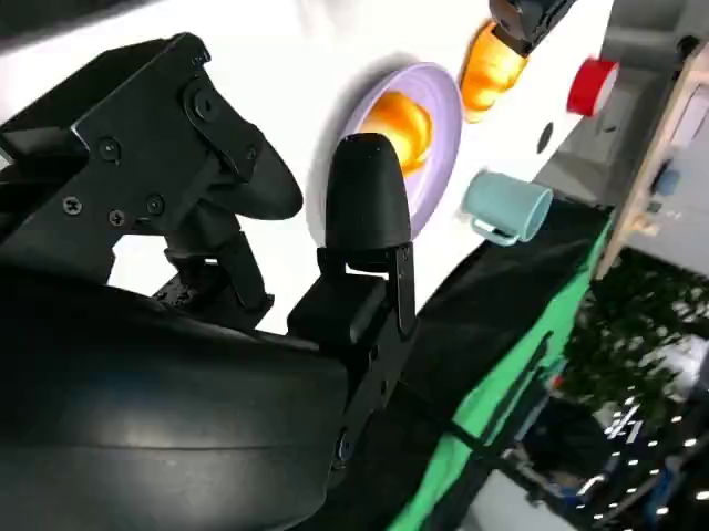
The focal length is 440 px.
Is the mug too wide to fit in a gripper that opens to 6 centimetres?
Yes
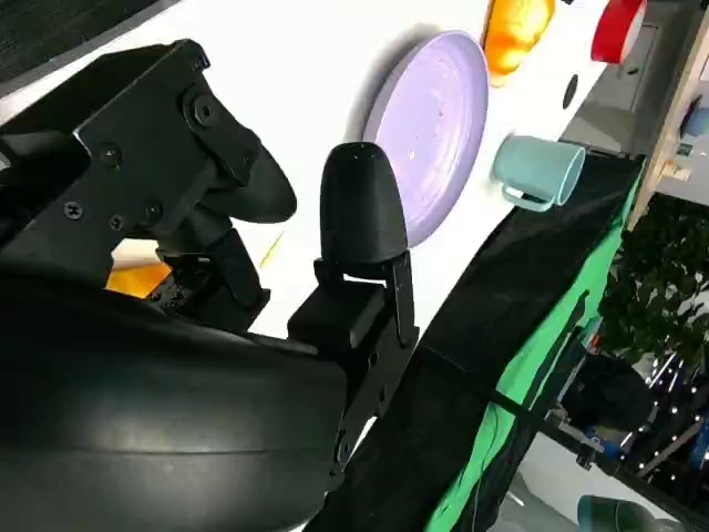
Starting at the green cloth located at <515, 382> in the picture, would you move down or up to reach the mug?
Up
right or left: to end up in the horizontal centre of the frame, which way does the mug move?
Left
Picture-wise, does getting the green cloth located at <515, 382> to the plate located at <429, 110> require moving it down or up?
Up
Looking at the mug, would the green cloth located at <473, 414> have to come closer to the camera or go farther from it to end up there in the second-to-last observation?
Closer
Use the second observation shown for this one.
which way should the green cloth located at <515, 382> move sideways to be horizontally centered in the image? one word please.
Left
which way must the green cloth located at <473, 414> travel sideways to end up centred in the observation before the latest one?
Left
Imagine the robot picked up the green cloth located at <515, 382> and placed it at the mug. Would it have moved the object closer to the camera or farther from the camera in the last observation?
Closer
